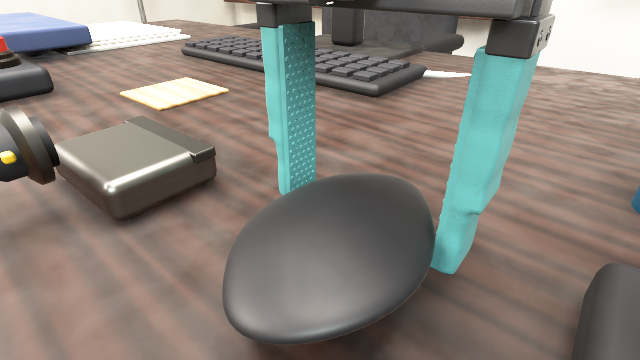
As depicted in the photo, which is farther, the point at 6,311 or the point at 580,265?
the point at 580,265

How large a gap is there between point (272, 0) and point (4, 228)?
21.9 centimetres

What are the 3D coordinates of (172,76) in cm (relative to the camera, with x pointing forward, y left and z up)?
(54.4, 22.8, 16.0)

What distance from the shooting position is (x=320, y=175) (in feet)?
0.911

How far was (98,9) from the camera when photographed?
213.8 cm

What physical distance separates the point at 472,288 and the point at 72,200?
0.263 meters

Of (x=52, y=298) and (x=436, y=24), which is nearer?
(x=52, y=298)

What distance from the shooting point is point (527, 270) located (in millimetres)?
189

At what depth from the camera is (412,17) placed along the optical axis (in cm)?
113.7

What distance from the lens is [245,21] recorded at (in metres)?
2.843

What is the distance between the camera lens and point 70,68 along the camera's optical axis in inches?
23.22

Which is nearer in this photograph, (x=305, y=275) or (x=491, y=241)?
(x=305, y=275)

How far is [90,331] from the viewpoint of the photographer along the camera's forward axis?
0.515 ft

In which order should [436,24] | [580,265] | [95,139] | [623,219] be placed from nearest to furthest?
[580,265] < [623,219] < [95,139] < [436,24]

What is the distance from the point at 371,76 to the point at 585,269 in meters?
0.322

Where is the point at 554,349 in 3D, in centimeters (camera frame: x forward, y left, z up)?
(14.9, -9.9, -7.2)

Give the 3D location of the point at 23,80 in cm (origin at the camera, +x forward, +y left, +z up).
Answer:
(43.6, 36.7, 12.3)

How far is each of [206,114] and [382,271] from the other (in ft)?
1.072

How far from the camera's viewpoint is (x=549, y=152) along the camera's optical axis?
1.028 feet

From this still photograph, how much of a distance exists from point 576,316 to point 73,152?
12.32 inches

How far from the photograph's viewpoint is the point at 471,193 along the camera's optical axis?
137 mm

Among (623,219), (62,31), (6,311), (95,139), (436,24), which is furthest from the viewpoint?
(436,24)
